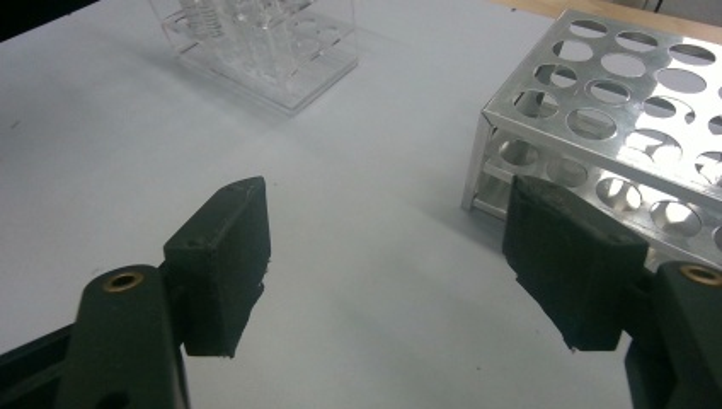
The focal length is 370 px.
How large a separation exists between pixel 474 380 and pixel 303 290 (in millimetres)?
92

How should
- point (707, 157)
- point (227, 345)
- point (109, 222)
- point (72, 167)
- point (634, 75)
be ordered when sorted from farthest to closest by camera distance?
1. point (72, 167)
2. point (109, 222)
3. point (634, 75)
4. point (707, 157)
5. point (227, 345)

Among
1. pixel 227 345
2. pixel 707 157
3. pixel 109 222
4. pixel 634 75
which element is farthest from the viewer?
pixel 109 222

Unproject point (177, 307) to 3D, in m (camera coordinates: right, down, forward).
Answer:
(-0.034, 0.019, 0.069)

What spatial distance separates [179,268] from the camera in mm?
69

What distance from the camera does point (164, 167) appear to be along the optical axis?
0.839ft

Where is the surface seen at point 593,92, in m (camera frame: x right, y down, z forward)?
(0.104, -0.050, 0.164)

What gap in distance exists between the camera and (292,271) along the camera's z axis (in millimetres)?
202

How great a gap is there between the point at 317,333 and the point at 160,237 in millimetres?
115

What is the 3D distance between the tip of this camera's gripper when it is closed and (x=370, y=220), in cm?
10.6

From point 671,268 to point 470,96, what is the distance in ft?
0.763

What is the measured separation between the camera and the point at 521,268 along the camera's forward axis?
94 mm

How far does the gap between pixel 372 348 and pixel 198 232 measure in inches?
4.93

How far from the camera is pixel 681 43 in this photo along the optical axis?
0.177 metres

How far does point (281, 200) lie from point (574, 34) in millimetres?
185

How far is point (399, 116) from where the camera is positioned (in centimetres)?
27.1

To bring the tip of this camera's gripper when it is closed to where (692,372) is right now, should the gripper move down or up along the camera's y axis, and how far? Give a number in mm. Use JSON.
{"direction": "down", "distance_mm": 17}

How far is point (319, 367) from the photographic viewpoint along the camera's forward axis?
6.74 inches

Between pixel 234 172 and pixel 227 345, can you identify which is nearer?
pixel 227 345

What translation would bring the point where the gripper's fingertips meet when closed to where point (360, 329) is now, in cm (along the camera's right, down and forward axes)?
(-0.9, 5.5, 6.8)

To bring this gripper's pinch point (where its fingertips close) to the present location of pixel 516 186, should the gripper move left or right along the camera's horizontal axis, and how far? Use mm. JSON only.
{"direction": "right", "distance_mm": 31}

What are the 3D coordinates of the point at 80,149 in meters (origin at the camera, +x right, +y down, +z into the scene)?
(-0.207, -0.041, 0.272)

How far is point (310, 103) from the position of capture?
11.27 inches

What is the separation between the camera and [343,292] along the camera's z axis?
19.3 centimetres

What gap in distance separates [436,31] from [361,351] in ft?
0.939

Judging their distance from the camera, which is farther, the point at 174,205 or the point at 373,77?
the point at 373,77
